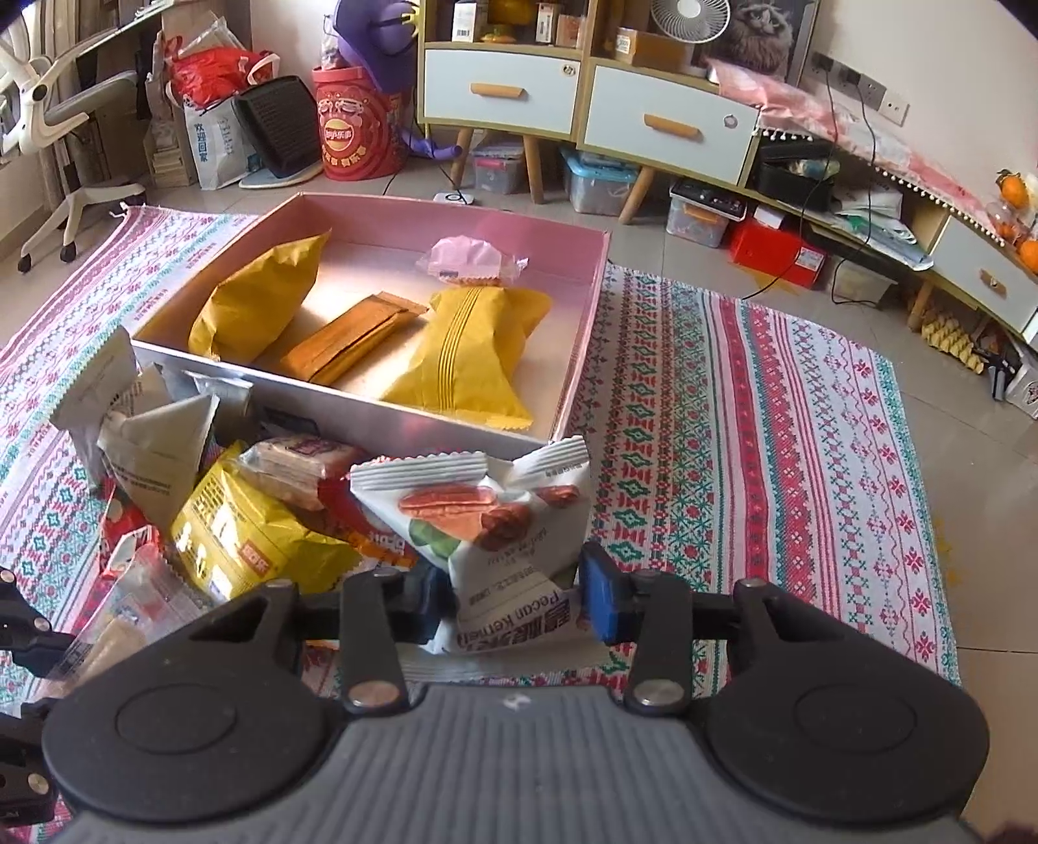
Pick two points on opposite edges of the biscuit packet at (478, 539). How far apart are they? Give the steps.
Actual size: about 5.6 cm
Edge pixels: (467, 453), (492, 648)
Size in pixels = sqrt((492 - 467)^2 + (648 - 453)^2) = 197 px
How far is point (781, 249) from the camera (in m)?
0.98
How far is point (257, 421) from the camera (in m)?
0.21
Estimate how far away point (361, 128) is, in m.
1.05
